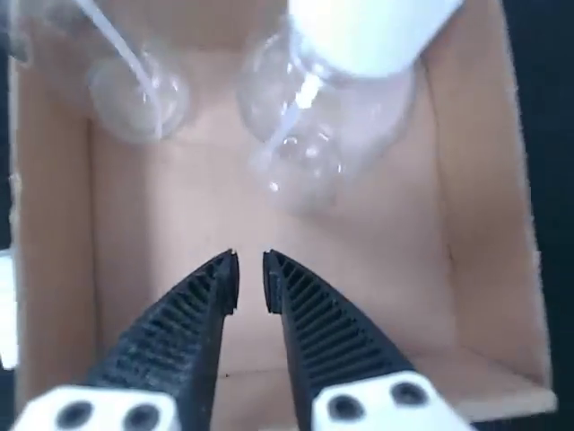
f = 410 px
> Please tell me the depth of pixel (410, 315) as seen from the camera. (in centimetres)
Its depth is about 16.9 centimetres.
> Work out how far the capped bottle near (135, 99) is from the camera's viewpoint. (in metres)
It's about 0.171 metres away.
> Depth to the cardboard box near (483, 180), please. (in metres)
0.151 metres, roughly.
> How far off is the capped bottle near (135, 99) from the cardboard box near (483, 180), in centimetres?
My estimate is 14.1 centimetres.
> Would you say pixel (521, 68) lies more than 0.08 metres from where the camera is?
Yep
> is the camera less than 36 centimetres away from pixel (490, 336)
Yep
